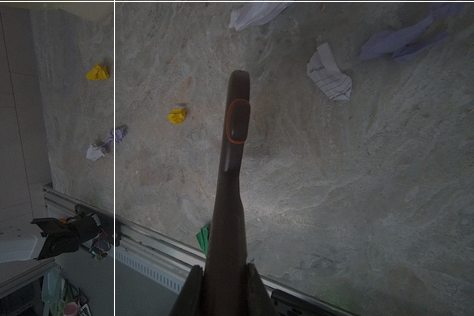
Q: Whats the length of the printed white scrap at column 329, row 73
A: 7.3 centimetres.
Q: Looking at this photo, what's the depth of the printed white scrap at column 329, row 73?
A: 24.8 centimetres.
